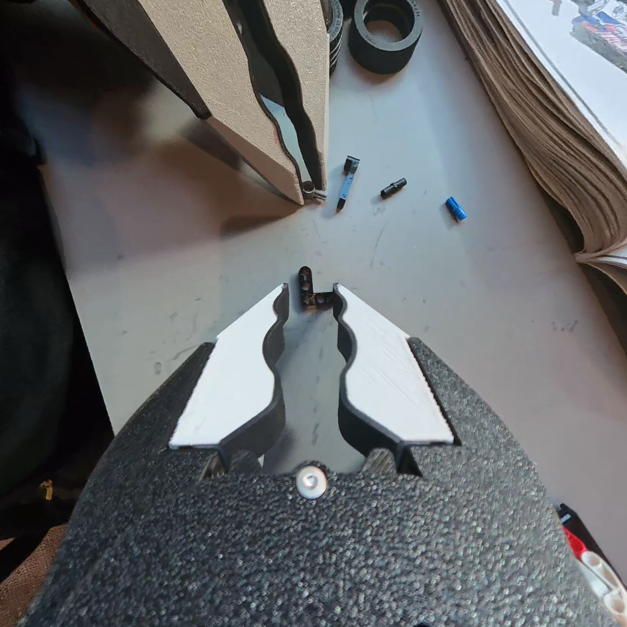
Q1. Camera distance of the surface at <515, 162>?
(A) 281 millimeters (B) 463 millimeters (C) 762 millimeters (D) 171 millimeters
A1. (D) 171 millimeters

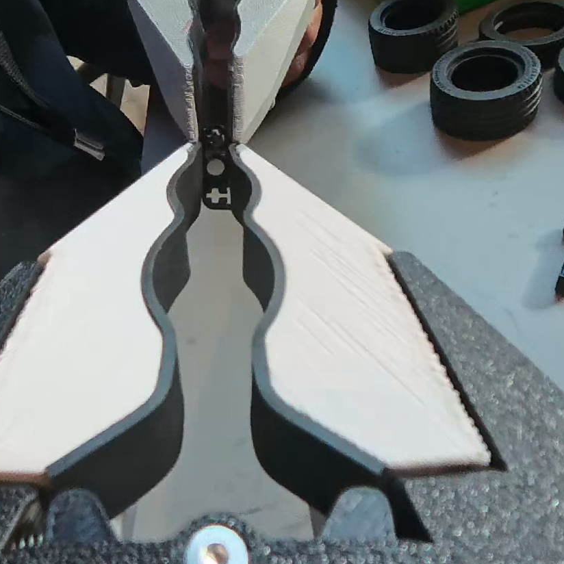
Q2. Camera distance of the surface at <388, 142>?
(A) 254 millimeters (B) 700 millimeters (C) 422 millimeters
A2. (A) 254 millimeters

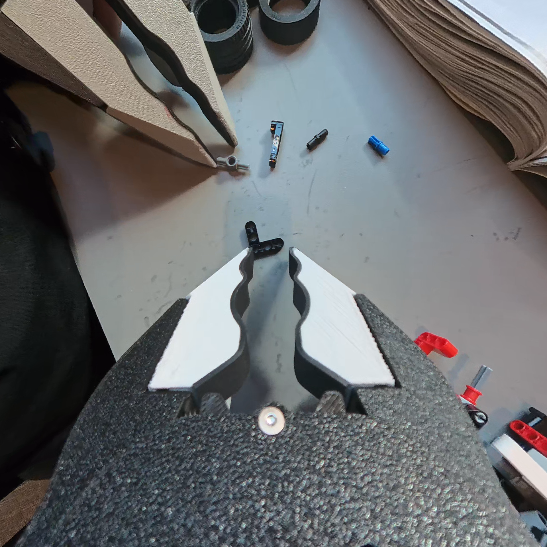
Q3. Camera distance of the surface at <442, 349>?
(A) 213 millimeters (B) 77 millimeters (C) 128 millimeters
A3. (C) 128 millimeters

